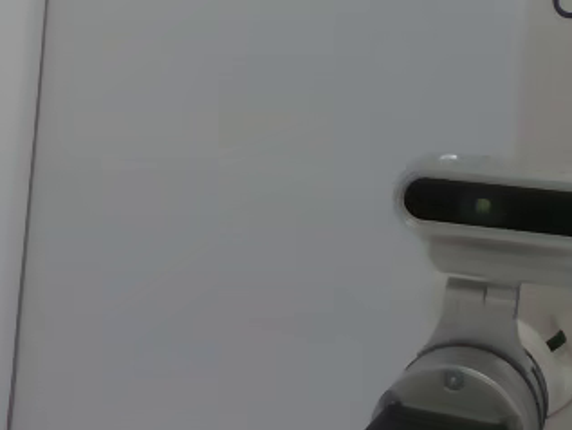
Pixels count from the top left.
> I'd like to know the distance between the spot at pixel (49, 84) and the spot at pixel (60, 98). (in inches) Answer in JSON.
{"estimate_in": 0.6}
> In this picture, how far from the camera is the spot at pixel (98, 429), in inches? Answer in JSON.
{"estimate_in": 32.2}
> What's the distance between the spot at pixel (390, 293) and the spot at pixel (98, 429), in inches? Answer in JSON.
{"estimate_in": 9.5}
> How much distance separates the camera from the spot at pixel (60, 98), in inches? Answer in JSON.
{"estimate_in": 32.4}
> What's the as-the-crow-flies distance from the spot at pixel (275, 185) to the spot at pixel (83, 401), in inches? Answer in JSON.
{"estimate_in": 8.6}
